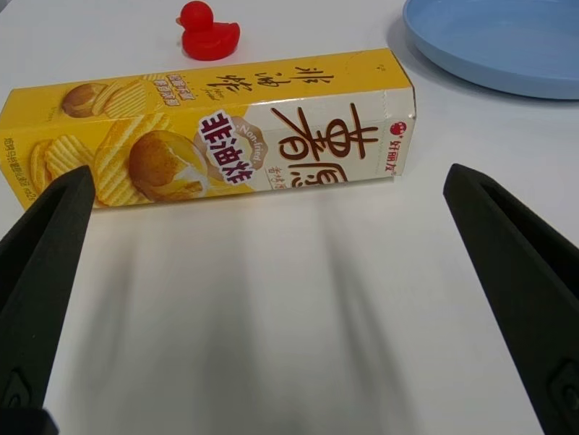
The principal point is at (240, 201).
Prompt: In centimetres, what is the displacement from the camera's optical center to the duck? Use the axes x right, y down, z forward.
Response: [-2.6, -13.4, 38.3]

